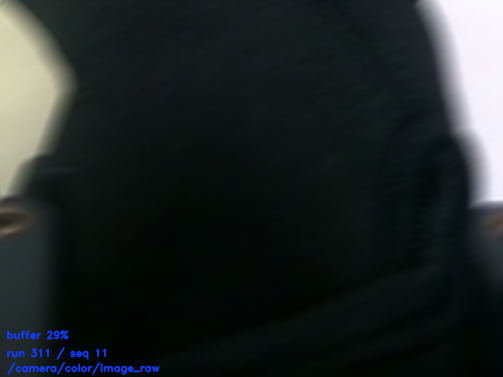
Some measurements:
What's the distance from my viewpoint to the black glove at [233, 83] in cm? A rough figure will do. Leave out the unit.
8
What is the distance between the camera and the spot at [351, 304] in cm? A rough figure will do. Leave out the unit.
7
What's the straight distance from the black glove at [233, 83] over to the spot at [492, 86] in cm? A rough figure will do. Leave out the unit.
20
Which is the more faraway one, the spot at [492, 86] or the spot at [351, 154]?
spot at [492, 86]
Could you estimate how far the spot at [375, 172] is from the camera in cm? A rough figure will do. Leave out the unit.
8
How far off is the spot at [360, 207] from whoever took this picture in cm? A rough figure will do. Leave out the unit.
8
